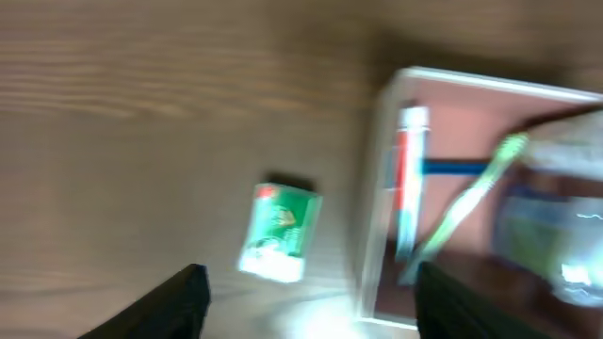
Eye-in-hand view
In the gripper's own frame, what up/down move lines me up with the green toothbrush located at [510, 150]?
Down 4.3 centimetres.
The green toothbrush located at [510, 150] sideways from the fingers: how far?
Right 20.7 centimetres.
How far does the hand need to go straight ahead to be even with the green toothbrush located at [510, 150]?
Approx. 21.2 centimetres.
